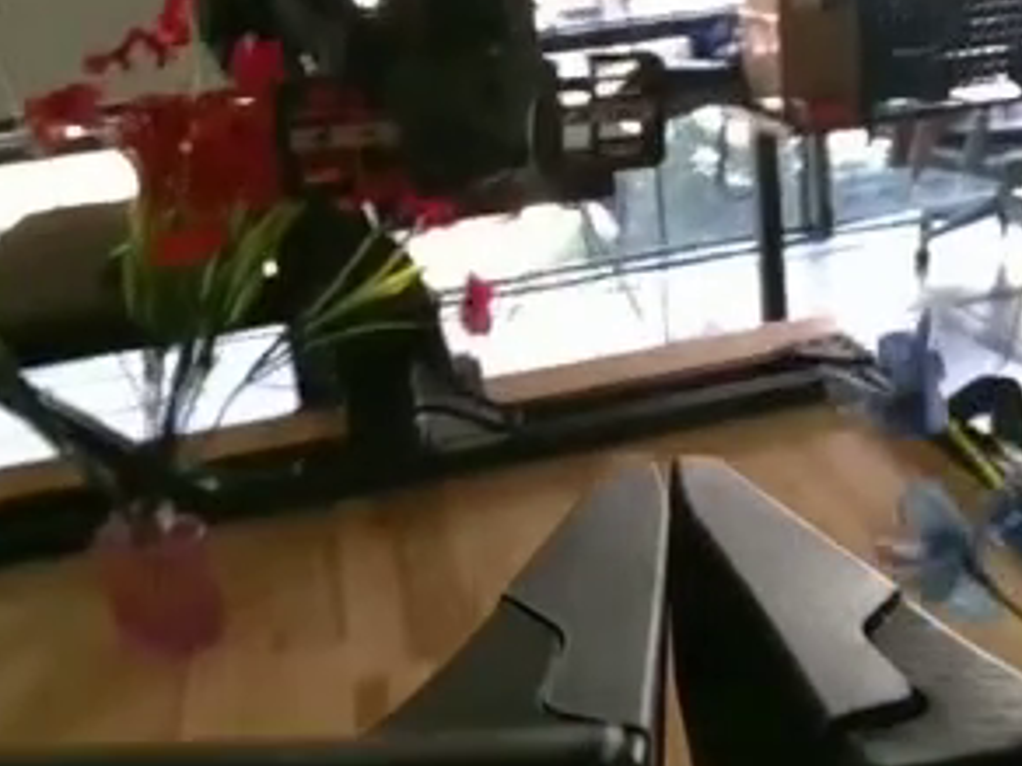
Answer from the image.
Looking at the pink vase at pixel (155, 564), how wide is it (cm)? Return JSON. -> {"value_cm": 5.9}
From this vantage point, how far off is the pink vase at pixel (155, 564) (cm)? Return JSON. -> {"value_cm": 63.2}
